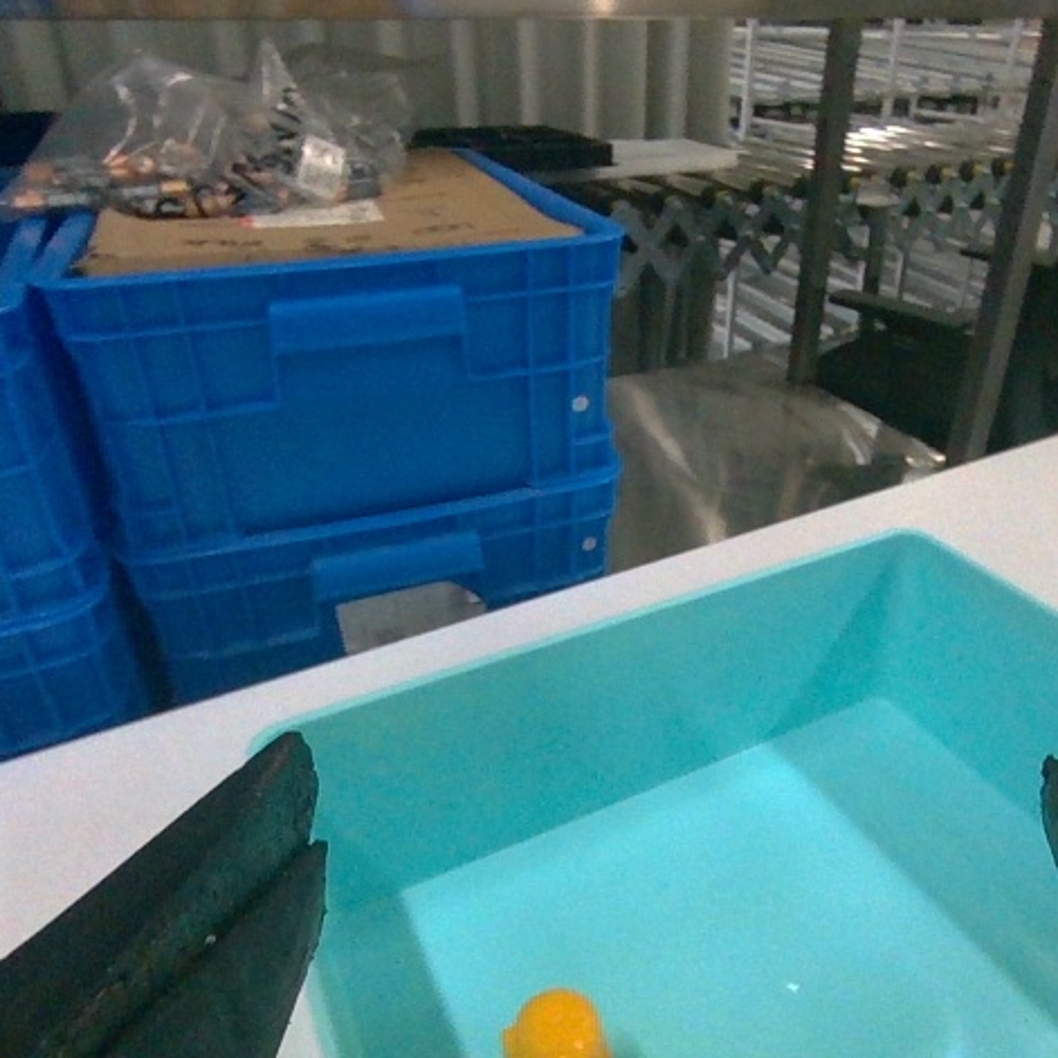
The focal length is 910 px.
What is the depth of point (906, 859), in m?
0.396
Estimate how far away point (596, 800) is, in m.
0.414
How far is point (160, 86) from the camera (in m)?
0.623
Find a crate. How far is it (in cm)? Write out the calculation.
Pixel: (270, 396)
Endpoints: (84, 390), (610, 311)
Size in the image = √((610 − 84)² + (390 − 311)²) = 532 px
True size ≈ 29.9 cm
Depth = focal length × true size / size in the image = 910 × 29.9 / 532 = 51.1 cm
